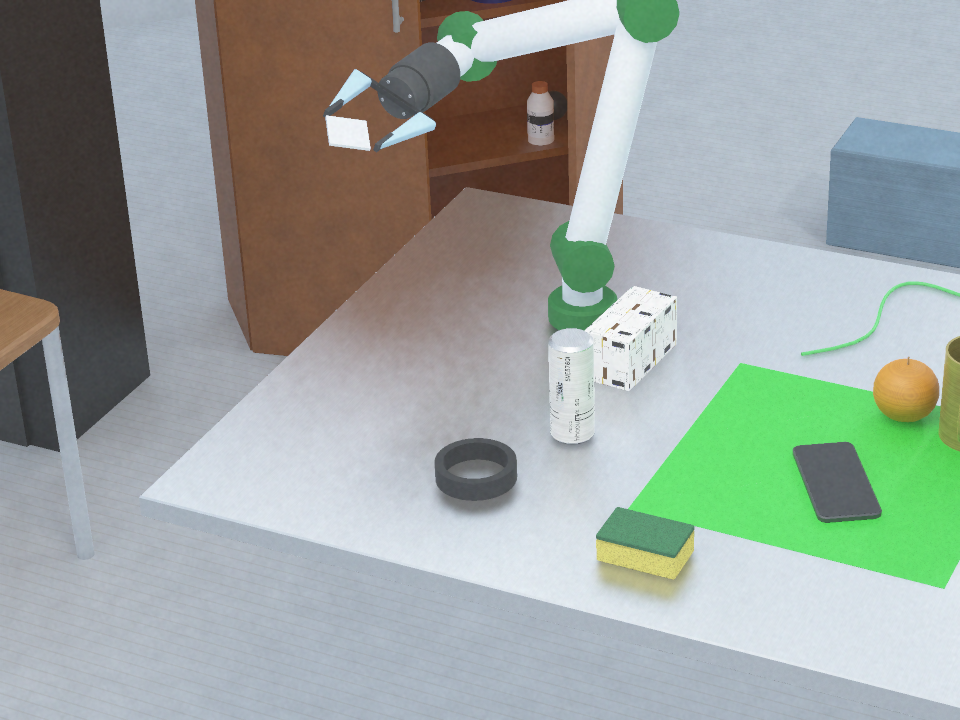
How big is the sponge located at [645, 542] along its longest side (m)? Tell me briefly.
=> Maybe 0.10 m.
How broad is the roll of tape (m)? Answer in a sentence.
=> My estimate is 0.09 m.
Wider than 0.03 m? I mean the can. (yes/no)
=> yes
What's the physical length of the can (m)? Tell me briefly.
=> Maybe 0.14 m.
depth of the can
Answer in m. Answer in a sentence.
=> It's 2.51 m away.
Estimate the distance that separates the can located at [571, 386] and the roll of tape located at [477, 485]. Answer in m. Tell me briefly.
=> About 0.17 m.
